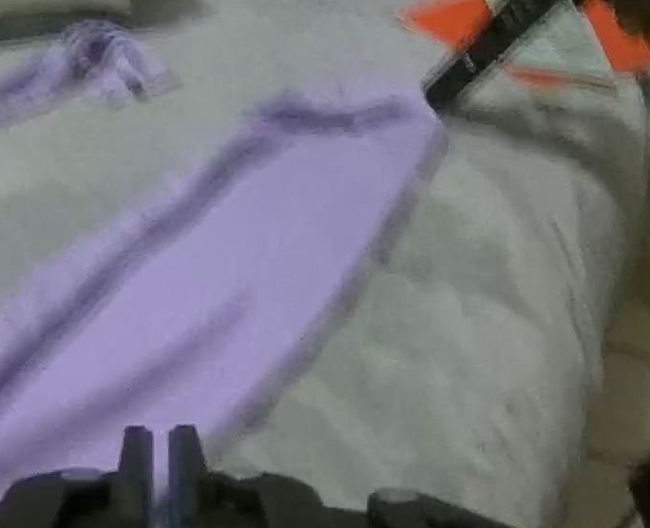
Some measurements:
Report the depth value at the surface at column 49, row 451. approximately 176 mm
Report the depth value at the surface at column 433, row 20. approximately 561 mm
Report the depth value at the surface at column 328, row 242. approximately 277 mm
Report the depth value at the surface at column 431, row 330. approximately 240 mm
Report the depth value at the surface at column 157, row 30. approximately 525 mm
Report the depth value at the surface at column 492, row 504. approximately 186 mm
